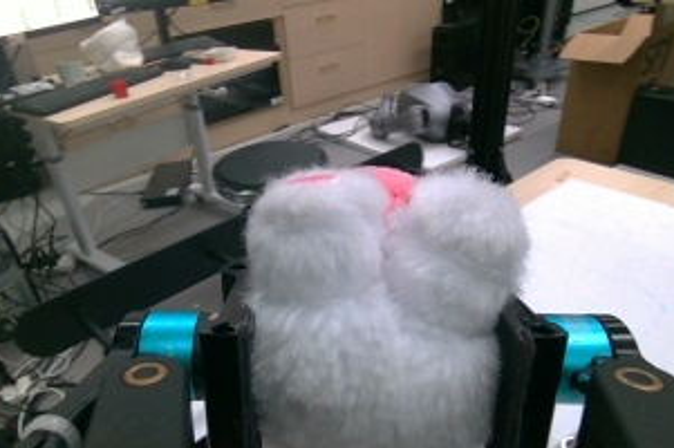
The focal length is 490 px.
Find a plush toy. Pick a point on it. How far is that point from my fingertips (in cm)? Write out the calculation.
Where the fingertips would meet: pixel (358, 295), depth ≈ 11.2 cm
Plush toy: pixel (388, 252), depth ≈ 8.0 cm
Forward = object depth - fingertip depth = 8.0 - 11.2 = -3.2 cm
Right of the fingertips ≈ 0.2 cm
Down from the fingertips ≈ -0.9 cm
Straight-line distance = √(forward² + right² + down²) = √((-3.2)² + 0.2² + (-0.9)²) = 3.3 cm
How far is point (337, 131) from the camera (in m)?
2.679
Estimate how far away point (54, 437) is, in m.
0.064
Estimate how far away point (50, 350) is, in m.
0.203
